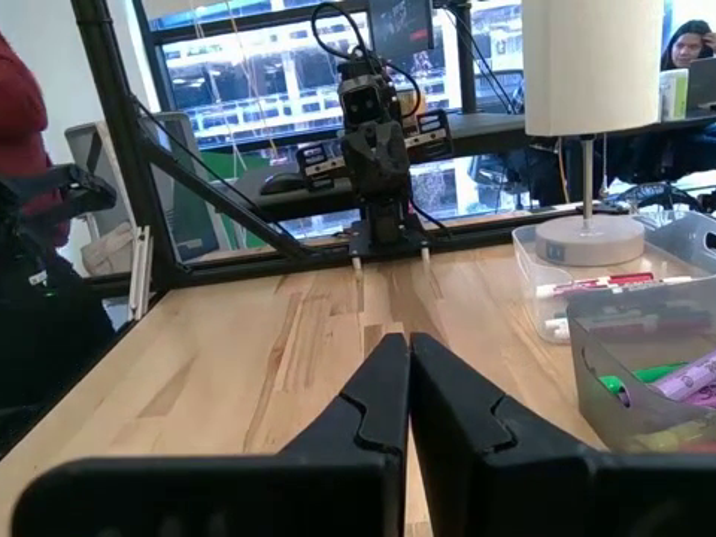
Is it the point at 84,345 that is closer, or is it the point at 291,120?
the point at 84,345

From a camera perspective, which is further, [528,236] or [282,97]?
[282,97]

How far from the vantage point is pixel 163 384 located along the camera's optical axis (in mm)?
501

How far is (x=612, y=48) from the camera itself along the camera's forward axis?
53.0 cm

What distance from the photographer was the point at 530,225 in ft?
2.339

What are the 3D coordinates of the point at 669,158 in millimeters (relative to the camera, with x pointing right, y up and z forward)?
(1712, 604, 2607)

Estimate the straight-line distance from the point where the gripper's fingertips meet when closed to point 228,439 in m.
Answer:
0.336

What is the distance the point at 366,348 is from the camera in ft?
1.667

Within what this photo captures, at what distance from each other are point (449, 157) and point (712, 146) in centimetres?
266.9

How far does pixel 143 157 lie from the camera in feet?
2.337

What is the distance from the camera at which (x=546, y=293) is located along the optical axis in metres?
0.540

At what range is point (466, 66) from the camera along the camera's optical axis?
1.488 meters

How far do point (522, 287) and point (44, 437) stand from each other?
0.527m

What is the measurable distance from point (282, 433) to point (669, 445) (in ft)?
0.888

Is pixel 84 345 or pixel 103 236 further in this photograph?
pixel 103 236

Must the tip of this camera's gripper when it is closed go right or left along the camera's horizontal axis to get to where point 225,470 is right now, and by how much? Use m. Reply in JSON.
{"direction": "left", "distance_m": 0.022}

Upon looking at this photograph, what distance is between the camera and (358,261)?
738mm

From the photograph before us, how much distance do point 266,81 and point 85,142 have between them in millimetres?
2062

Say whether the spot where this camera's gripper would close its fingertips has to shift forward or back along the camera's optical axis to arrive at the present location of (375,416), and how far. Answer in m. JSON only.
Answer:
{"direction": "back", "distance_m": 0.042}

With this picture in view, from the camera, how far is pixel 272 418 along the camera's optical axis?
41.6 cm

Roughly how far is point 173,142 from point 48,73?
2712mm

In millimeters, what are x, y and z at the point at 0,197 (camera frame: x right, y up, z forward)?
(-514, 102, 697)

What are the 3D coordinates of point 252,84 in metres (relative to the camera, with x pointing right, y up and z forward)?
(-0.795, 1.400, 3.676)

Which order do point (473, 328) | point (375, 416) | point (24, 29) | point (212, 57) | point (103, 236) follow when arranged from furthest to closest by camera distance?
point (212, 57) → point (24, 29) → point (103, 236) → point (473, 328) → point (375, 416)

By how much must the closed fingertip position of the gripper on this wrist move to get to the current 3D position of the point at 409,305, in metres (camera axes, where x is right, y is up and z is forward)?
(0.051, -0.026, 0.485)

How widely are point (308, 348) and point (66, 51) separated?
3095 mm

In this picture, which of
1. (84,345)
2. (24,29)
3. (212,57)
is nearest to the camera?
(84,345)
